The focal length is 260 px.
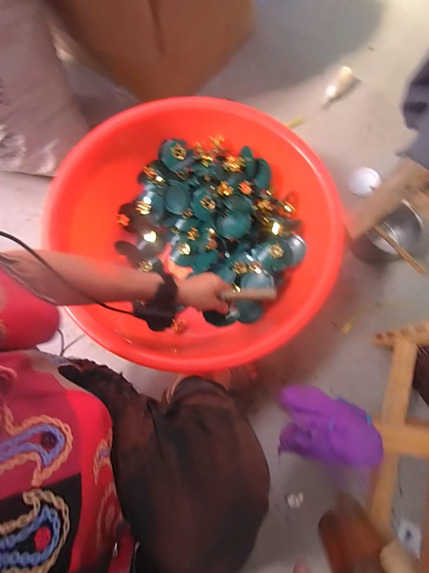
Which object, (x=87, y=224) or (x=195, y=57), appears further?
(x=195, y=57)

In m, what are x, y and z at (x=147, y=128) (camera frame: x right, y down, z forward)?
(-0.154, -0.365, 0.608)

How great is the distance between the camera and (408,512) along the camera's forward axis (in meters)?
0.55

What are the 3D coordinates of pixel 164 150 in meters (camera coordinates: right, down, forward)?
(-0.123, -0.337, 0.654)

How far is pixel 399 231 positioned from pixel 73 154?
0.79 m

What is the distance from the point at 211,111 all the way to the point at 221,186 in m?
0.17

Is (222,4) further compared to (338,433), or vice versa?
(222,4)

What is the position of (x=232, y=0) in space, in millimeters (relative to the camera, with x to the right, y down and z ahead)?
(48, -745, 687)

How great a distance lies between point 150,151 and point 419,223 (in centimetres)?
67.4

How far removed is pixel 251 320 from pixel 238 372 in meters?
0.13

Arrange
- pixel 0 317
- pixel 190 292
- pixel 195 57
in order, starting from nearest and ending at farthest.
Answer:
pixel 0 317
pixel 190 292
pixel 195 57

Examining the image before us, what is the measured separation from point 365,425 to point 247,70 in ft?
3.17

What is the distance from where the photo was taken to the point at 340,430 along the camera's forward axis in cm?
31.3

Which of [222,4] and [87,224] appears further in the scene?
[222,4]

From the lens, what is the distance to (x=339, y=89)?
0.81 meters

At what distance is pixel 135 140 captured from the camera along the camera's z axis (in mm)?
612

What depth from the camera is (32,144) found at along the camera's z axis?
0.63 meters

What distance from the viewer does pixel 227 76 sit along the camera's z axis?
2.658 ft

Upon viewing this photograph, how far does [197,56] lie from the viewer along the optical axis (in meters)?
0.79

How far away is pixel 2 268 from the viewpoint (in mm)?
272

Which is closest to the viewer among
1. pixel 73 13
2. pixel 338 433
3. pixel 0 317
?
pixel 0 317

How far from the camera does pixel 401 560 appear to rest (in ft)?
0.68

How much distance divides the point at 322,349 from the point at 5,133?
883 millimetres
